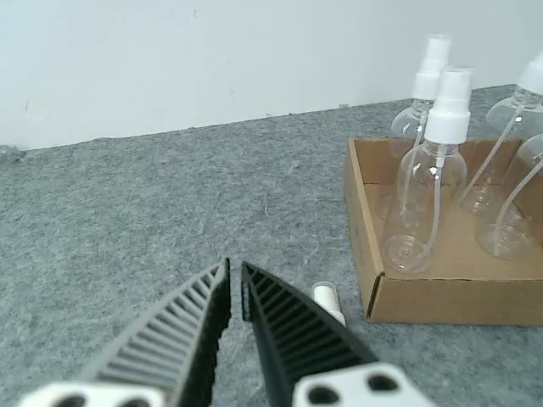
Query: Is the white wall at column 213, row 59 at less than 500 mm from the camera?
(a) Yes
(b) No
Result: (a)
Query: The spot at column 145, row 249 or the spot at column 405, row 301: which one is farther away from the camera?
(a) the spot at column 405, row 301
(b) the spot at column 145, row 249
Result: (b)
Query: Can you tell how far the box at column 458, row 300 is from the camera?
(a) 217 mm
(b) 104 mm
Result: (a)
